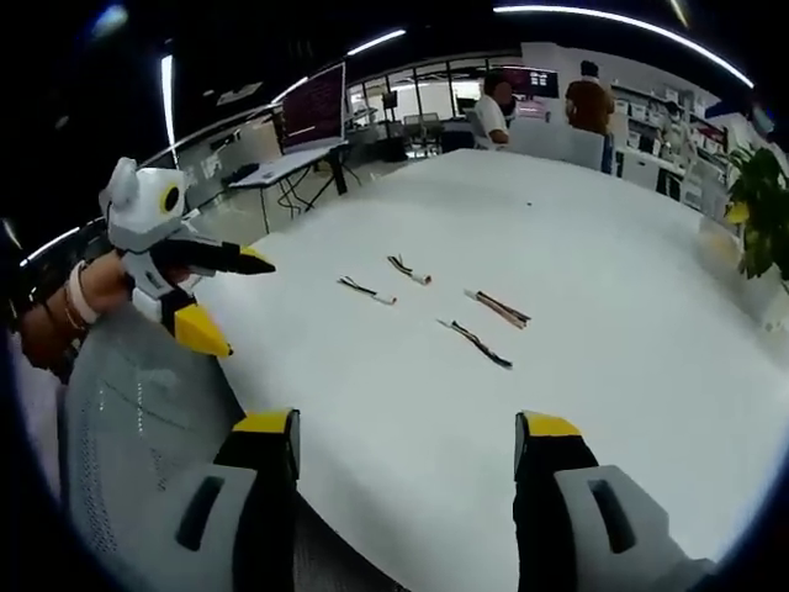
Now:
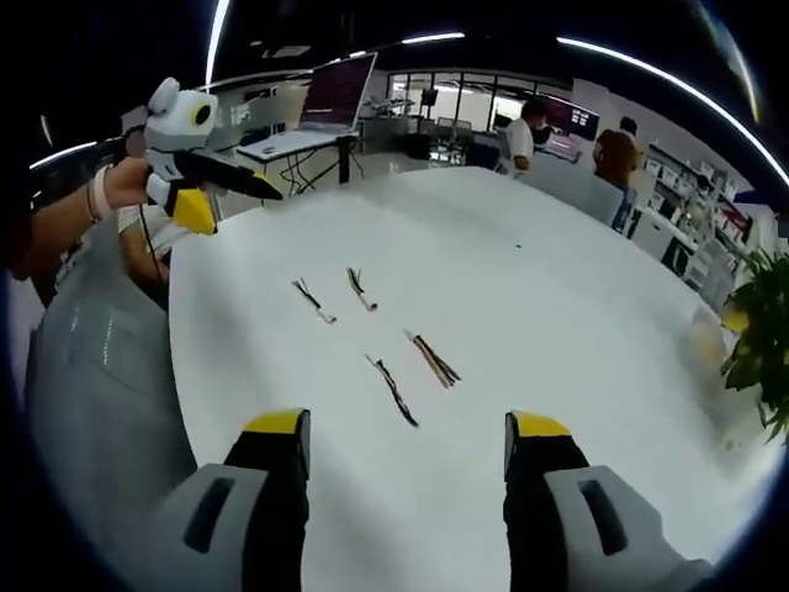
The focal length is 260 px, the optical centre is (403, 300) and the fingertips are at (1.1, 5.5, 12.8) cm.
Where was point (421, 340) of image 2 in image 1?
[483, 295]
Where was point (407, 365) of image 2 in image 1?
[479, 319]
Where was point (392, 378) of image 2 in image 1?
[472, 333]
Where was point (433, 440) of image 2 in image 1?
[529, 375]
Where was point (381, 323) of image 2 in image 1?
[440, 291]
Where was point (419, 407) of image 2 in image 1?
[505, 350]
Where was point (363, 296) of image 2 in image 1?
[413, 274]
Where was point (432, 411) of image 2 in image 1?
[518, 351]
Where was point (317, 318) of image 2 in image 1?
[376, 304]
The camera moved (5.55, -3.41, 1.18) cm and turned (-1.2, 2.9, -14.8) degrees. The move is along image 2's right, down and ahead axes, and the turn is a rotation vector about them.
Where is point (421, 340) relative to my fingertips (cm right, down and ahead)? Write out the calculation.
Match in image 1: (483, 295)
Lens distortion: small
With the camera's turn undone = (483, 295) rotated by (1.2, -2.9, 14.8) degrees = (468, 308)
Shift in x = 468 - 421 = 47 px
Pixels from centre = 468 - 403 = 65 px
Depth = (focal length · move right - pixels from centre · move ahead) / shift = (260 · 5.55 - 65 · 1.18) / 47 = (1443 - 76.7) / 47 = 1366.3 / 47 = 29.1 cm
Right of the camera = (x - centre x) · depth / focal length = (421 - 403) · 29.1 / 260 = 2.0 cm
Down from the camera = (y - centre y) · depth / focal length = (340 - 300) · 29.1 / 260 = 4.5 cm
Offset = (right, down, depth) - fingertips = (2.0, 4.5, 29.1) - (1.1, 5.5, 12.8) = (0.9, -1.0, 16.3) cm
Would the fingertips close on that exact spot? no
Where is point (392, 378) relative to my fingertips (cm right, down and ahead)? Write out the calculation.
Match in image 1: (472, 333)
Lens distortion: small
With the camera's turn undone = (472, 333) rotated by (1.2, -2.9, 14.8) degrees = (448, 342)
Shift in x = 448 - 392 = 56 px
Pixels from centre = 448 - 403 = 45 px
Depth = (focal length · move right - pixels from centre · move ahead) / shift = (260 · 5.55 - 45 · 1.18) / 56 = (1443 - 53.1) / 56 = 1389.9 / 56 = 24.8 cm
Right of the camera ≈ -1.1 cm
Down from the camera ≈ 7.6 cm
Offset = (right, down, depth) - fingertips = (-1.1, 7.6, 24.8) - (1.1, 5.5, 12.8) = (-2.2, 2.1, 12.0) cm
Would the fingertips close on that exact spot? no
